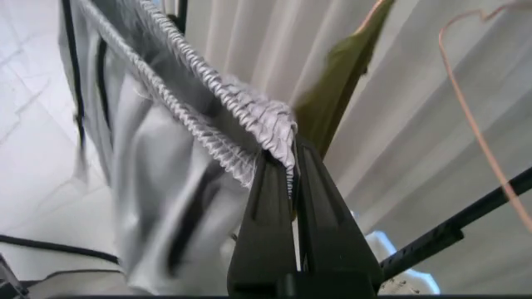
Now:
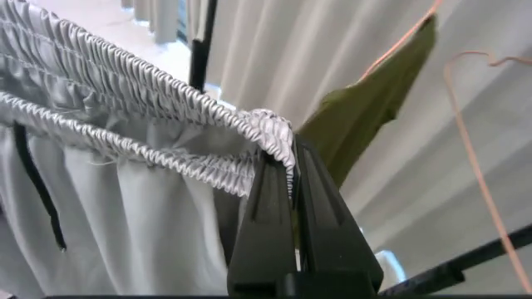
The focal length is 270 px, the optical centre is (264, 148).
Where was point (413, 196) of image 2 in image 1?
[401, 173]
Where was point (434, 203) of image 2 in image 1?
[422, 179]
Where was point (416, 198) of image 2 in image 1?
[404, 175]
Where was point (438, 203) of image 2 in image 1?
[426, 178]
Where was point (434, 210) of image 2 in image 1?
[423, 185]
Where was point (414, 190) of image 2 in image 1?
[402, 167]
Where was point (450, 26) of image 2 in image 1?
out of view
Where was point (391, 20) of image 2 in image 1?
out of view
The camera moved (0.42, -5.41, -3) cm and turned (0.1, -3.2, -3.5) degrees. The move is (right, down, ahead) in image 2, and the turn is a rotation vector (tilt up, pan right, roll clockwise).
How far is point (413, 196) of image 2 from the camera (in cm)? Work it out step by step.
Match in image 1: (401, 173)
Lens distortion: small
Without the rotation = (401, 173) rotated by (-0.1, 3.2, 3.5) degrees = (419, 183)
Shift in y = 183 - 196 = -13 px
Pixels from centre = 183 - 148 = 35 px
Depth = (focal length * move down - pixels from centre * move ahead) / shift = (270 * (-5.41) - 35 * (-3)) / (-13) = (-1460.7 - (-105)) / (-13) = -1355.7 / (-13) = 104.3 cm
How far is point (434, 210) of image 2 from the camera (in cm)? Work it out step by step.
Match in image 1: (423, 185)
Lens distortion: small
Without the rotation = (423, 185) rotated by (-0.1, 3.2, 3.5) degrees = (441, 197)
Shift in y = 197 - 210 = -13 px
Pixels from centre = 197 - 148 = 49 px
Depth = (focal length * move down - pixels from centre * move ahead) / shift = (270 * (-5.41) - 49 * (-3)) / (-13) = (-1460.7 - (-147)) / (-13) = -1313.7 / (-13) = 101.1 cm
